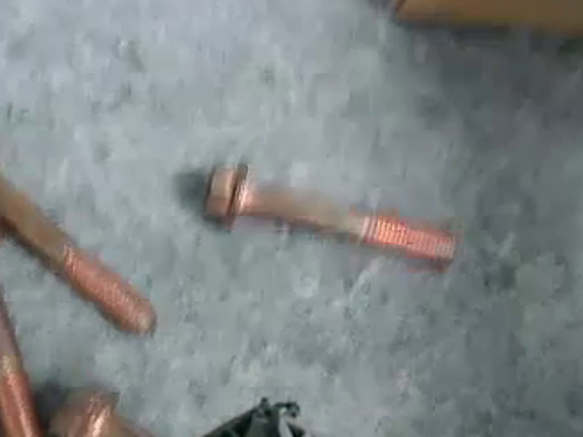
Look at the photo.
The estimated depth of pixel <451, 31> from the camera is 29.1 centimeters.
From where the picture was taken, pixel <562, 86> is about 28.5 centimeters away.
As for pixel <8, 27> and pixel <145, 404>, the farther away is pixel <8, 27>.
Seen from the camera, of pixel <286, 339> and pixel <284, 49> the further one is pixel <284, 49>.
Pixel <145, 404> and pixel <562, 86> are 18.1 centimeters apart.
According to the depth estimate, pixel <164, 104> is 25.3 centimeters from the camera.
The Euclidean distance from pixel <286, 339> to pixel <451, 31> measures 13.6 centimeters.
